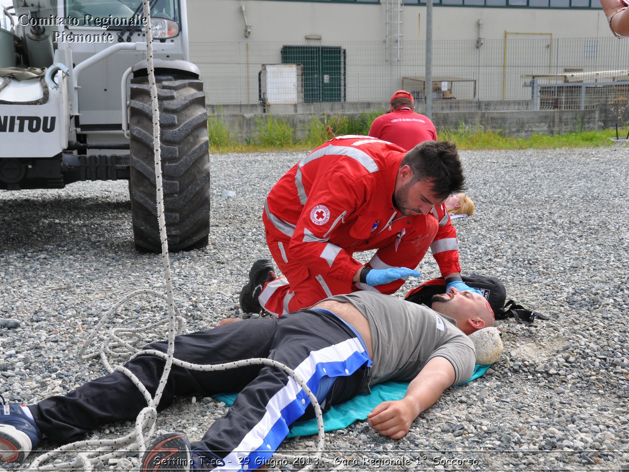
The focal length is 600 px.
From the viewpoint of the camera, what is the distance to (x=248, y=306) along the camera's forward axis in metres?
3.33

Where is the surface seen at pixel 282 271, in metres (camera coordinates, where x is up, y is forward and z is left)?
(-0.19, 3.27, 0.17)

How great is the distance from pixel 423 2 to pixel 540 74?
4.26 m

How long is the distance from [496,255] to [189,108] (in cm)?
259

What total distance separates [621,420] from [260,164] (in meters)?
8.41

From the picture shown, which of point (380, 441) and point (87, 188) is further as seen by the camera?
point (87, 188)

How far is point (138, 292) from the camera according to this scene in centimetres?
285

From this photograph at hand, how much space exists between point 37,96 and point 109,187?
14.7ft

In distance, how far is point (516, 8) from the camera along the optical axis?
19026mm

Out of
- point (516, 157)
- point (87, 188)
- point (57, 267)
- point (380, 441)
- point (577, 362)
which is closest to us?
point (380, 441)

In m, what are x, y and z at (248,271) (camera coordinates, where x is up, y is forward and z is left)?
(-0.25, 4.31, 0.47)

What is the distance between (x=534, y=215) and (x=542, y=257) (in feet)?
6.09

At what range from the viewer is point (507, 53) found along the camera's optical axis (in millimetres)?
17404

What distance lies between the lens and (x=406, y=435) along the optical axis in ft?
6.88

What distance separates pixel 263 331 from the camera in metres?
2.33

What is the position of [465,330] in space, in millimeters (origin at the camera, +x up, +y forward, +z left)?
(-445, 2826, -710)

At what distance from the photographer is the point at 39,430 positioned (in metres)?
1.96

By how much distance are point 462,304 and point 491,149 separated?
393 inches

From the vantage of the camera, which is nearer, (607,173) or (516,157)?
(607,173)

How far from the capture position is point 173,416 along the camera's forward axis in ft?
7.29

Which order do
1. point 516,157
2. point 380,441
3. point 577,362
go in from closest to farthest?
point 380,441 → point 577,362 → point 516,157

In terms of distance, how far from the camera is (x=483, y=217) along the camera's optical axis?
20.7ft

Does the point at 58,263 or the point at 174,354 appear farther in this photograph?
the point at 58,263
